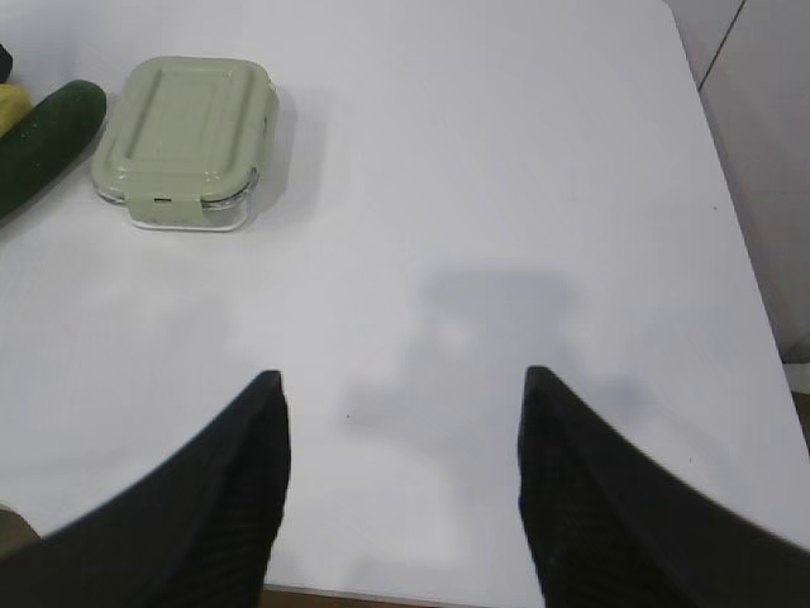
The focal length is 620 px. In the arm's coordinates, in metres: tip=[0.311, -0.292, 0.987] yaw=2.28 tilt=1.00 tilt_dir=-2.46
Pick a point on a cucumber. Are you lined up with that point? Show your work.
Cucumber: at (57, 129)
Going straight down, the gripper lands at: (377, 582)
Error right in the picture: about -0.224 m
Error up in the picture: about 0.286 m
Picture right, in the arm's axes = (cos(yaw), sin(yaw)) = (cos(2.28), sin(2.28)) = (-0.651, 0.759)
Picture up, in the arm's axes = (-sin(yaw), cos(yaw)) = (-0.759, -0.651)
Move = error right * picture right + error up * picture up = -0.224 * (-0.651, 0.759) + 0.286 * (-0.759, -0.651) = (-0.071, -0.356) m
New position = tip + move = (0.311, -0.292) + (-0.071, -0.356) = (0.240, -0.648) m
Length of the move = sqrt((-0.071)^2 + (-0.356)^2) = 0.363 m
Lined up (within 0.02 m)? 0.363 >= 0.02, so no
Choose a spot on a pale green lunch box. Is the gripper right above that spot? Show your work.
Pale green lunch box: at (184, 151)
Going straight down, the gripper lands at: (377, 582)
Error right in the picture: about -0.124 m
Error up in the picture: about 0.241 m
Picture right, in the arm's axes = (cos(yaw), sin(yaw)) = (cos(2.28), sin(2.28)) = (-0.651, 0.759)
Picture up, in the arm's axes = (-sin(yaw), cos(yaw)) = (-0.759, -0.651)
Move = error right * picture right + error up * picture up = -0.124 * (-0.651, 0.759) + 0.241 * (-0.759, -0.651) = (-0.102, -0.251) m
New position = tip + move = (0.311, -0.292) + (-0.102, -0.251) = (0.209, -0.543) m
Length of the move = sqrt((-0.102)^2 + (-0.251)^2) = 0.271 m
Lined up (within 0.02 m)? 0.271 >= 0.02, so no
